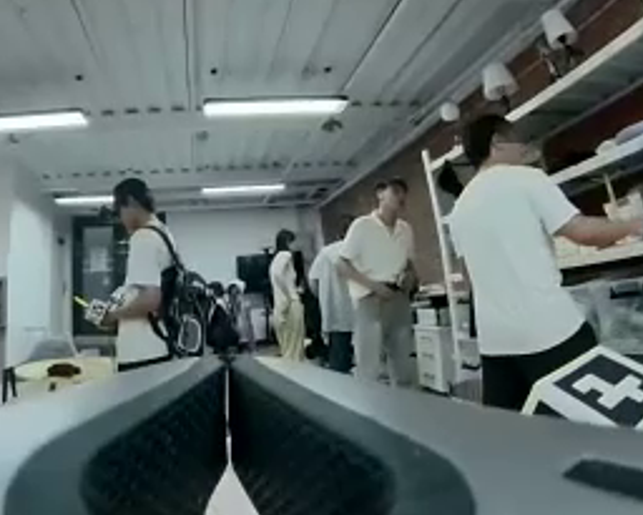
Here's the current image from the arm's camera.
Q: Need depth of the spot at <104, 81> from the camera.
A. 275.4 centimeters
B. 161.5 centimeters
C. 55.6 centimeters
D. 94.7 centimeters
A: A
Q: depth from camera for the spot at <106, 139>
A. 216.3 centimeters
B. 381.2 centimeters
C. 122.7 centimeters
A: B
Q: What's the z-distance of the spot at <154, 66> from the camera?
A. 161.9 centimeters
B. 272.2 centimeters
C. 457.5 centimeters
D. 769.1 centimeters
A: B
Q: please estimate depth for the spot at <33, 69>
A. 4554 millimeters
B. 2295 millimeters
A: B
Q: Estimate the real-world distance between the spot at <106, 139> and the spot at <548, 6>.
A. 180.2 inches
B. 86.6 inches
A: A
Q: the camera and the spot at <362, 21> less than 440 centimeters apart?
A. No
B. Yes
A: B
